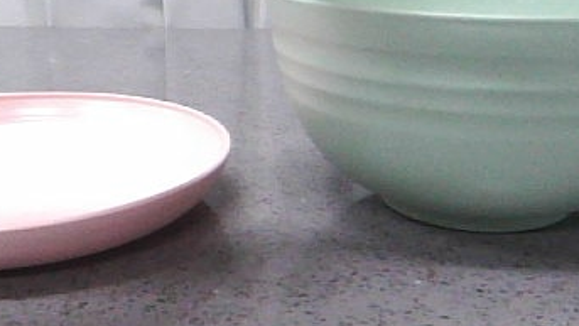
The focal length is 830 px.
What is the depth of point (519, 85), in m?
0.276
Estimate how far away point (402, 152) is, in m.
0.306
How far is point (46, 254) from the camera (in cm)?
29.6
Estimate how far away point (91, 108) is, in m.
0.458
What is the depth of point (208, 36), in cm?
83.7
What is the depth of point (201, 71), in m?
0.849
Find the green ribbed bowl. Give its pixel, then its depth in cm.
(468, 95), 28.1 cm
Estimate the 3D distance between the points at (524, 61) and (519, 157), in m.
0.036
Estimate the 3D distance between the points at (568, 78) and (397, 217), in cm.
11.0
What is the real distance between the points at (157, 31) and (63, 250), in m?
0.587
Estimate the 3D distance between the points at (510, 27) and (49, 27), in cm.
66.8
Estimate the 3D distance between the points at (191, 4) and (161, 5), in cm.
3.2
